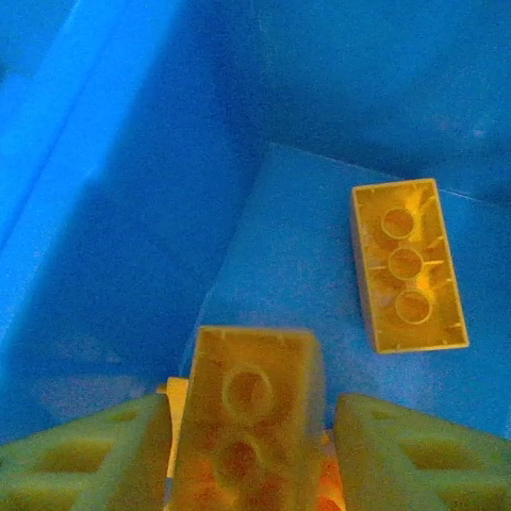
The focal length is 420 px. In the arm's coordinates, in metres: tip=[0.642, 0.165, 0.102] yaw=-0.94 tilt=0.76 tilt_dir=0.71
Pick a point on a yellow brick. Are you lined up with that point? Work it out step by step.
Yellow brick: at (245, 448)
Spot straight below the gripper: (252, 414)
Gap right in the picture ≈ -0.002 m
Gap up in the picture ≈ -0.006 m
Picture right, in the arm's axes = (cos(yaw), sin(yaw)) = (cos(-0.94), sin(-0.94)) = (0.590, -0.808)
Picture up, in the arm's axes = (-sin(yaw), cos(yaw)) = (0.808, 0.590)
Move = gap right × picture right + gap up × picture up = -0.002 × (0.590, -0.808) + (-0.006) × (0.808, 0.590) = (-0.006, -0.002) m
Target = tip + move = (0.642, 0.165) + (-0.006, -0.002) = (0.636, 0.163) m
Distance to move = √((-0.006)² + (-0.002)²) = 0.006 m
Lined up (within 0.02 m)? 0.006 < 0.02, so yes
